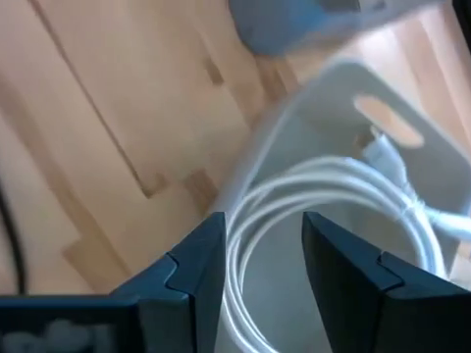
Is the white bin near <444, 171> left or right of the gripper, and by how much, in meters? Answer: 0.127 meters right, more or less.
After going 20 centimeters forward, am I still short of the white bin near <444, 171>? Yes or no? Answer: no
